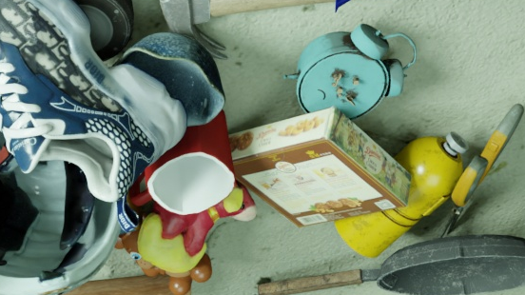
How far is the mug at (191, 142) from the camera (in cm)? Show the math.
Opposite edges: (129, 191), (231, 161)
Actual size ≈ 10.9 cm
Size in the image = sqrt((231 - 129)^2 + (191 - 161)^2) = 106 px
Focal length ≈ 870 px
Distance = focal length * actual size / size in the image = 870 * 10.9 / 106 = 89.5 cm
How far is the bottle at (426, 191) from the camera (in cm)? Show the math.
Opposite edges: (461, 137), (351, 248)
Actual size ≈ 17.2 cm
Size in the image = sqrt((461 - 351)^2 + (248 - 137)^2) = 156 px
Distance = focal length * actual size / size in the image = 870 * 17.2 / 156 = 95.9 cm
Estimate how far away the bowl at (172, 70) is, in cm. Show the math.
Opposite edges: (142, 38), (221, 111)
Actual size ≈ 10.1 cm
Size in the image = sqrt((221 - 142)^2 + (111 - 38)^2) = 108 px
Distance = focal length * actual size / size in the image = 870 * 10.1 / 108 = 81.4 cm
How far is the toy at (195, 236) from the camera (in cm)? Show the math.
Opposite edges: (239, 185), (163, 272)
Actual size ≈ 12.5 cm
Size in the image = sqrt((239 - 163)^2 + (272 - 185)^2) = 116 px
Distance = focal length * actual size / size in the image = 870 * 12.5 / 116 = 93.8 cm
